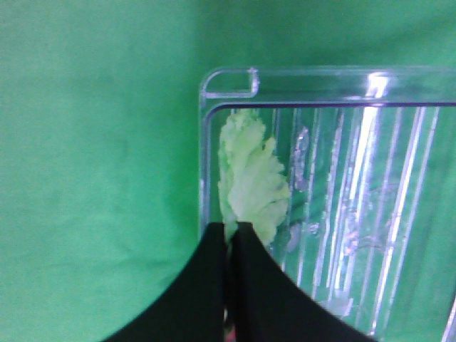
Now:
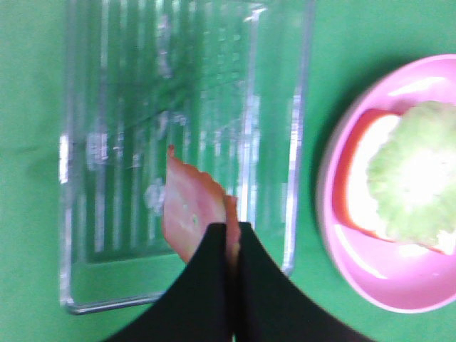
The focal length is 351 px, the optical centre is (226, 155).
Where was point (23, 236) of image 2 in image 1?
hidden
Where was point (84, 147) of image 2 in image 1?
hidden
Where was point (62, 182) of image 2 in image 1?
hidden
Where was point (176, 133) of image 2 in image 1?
[307, 244]
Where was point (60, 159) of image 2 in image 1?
hidden
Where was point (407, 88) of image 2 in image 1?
out of view
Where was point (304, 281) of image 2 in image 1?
out of view
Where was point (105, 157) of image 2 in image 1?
hidden
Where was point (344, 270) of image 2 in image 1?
out of view
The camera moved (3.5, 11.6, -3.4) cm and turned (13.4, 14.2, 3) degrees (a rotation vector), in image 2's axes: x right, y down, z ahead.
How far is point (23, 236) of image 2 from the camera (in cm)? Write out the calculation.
Same point in image 1: hidden, so can't triangulate
Estimated depth ≈ 21.3 cm
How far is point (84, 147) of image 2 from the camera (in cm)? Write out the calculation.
Same point in image 1: hidden, so can't triangulate
Estimated depth ≈ 21.8 cm
